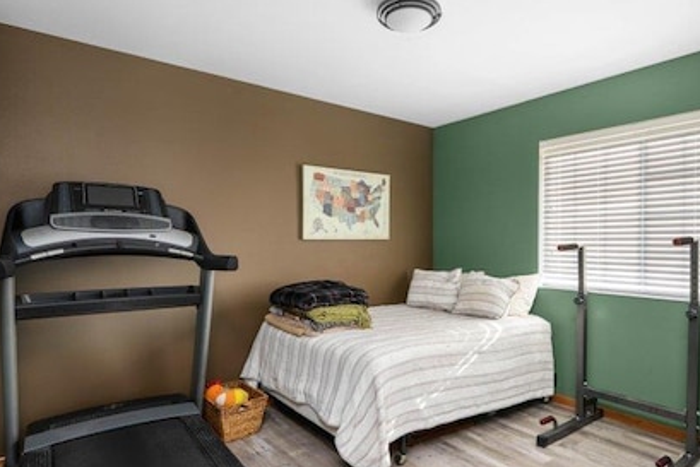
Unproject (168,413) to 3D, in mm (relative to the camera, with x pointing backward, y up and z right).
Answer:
(-2663, -1045, -1038)

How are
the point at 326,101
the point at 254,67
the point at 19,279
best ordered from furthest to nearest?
the point at 326,101 > the point at 254,67 > the point at 19,279

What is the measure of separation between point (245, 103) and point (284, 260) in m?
1.27

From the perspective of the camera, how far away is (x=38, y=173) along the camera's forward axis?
9.24ft

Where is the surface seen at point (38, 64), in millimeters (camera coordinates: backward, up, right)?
(-2821, 991, -1821)

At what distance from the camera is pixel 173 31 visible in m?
2.78

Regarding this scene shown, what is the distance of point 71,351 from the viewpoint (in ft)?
9.41

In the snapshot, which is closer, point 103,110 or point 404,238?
point 103,110

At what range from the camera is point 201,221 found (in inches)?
132

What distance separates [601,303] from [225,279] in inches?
111

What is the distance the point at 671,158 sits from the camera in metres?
2.92

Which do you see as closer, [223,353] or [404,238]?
[223,353]

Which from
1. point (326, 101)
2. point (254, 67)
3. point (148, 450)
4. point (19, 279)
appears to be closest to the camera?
point (148, 450)

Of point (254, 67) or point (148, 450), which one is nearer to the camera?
point (148, 450)

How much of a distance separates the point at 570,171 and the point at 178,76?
9.94 feet

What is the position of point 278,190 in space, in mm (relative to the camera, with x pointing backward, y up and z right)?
(-3725, 339, -568)

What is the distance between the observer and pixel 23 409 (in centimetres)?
275

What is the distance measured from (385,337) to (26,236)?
197cm

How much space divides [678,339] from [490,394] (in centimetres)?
128

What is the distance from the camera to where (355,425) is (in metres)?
2.47

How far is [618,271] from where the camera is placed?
3215mm

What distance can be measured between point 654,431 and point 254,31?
3657 millimetres

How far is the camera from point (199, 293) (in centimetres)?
276
